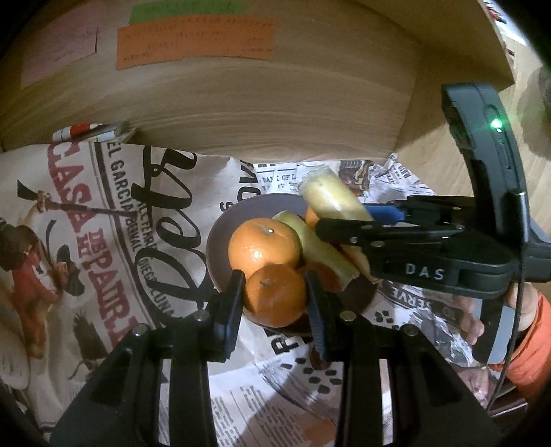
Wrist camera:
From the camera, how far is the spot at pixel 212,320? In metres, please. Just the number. 0.075
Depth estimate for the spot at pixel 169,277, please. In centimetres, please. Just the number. 19.3
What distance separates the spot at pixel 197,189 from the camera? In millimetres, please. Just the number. 246
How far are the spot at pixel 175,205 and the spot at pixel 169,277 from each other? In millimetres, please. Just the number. 83
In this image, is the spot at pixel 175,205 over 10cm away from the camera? yes
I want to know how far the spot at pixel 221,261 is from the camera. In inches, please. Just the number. 8.0
